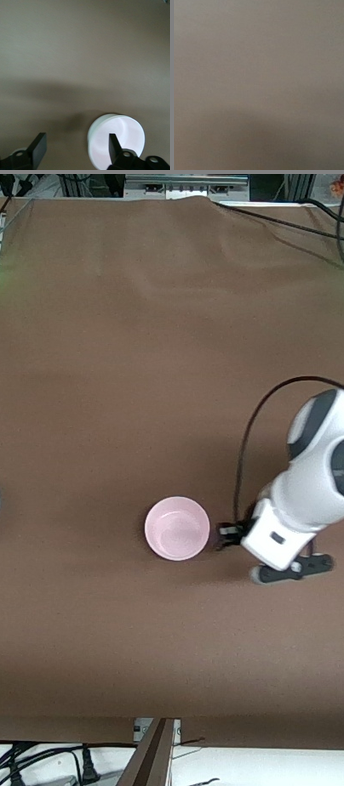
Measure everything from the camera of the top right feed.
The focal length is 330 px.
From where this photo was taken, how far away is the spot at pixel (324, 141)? Estimated at 39.2cm.
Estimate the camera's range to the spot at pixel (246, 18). Looks like 38.0cm.
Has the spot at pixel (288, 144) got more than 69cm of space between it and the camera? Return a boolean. false
